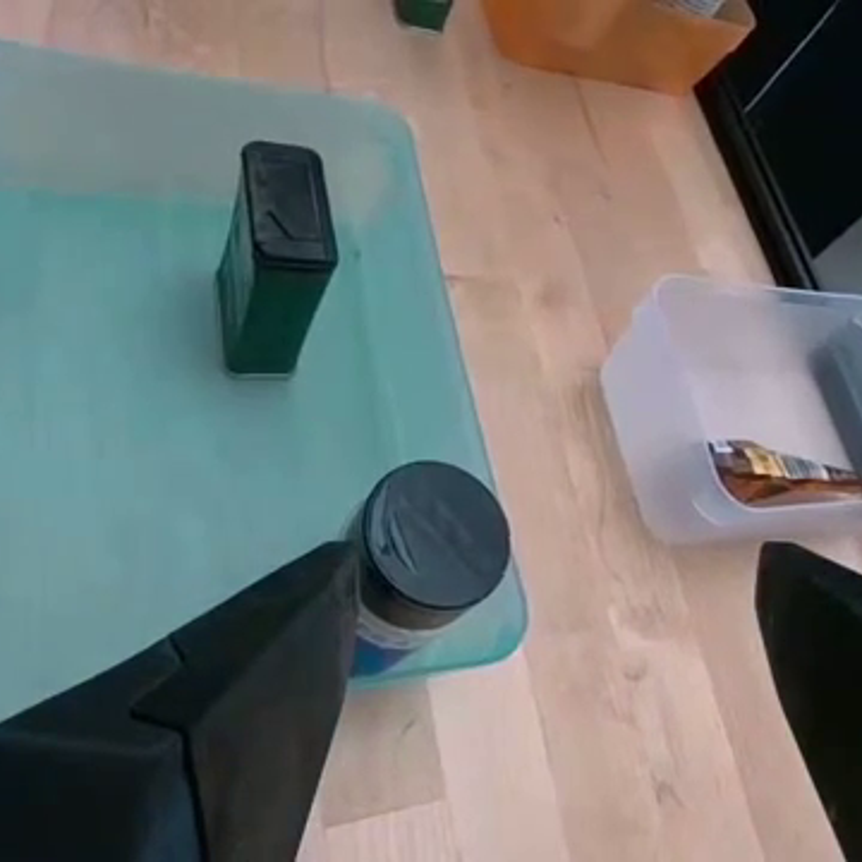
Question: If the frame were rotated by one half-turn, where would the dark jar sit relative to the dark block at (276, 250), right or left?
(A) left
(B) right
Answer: (A) left

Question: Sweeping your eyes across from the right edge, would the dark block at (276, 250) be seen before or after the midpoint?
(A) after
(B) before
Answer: (A) after

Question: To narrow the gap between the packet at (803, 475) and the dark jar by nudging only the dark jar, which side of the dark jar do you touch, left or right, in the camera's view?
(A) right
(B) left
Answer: (B) left

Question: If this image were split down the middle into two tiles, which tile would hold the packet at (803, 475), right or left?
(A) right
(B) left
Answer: (A) right

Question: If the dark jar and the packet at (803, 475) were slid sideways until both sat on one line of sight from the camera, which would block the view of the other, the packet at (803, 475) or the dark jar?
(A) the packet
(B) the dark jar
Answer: (B) the dark jar

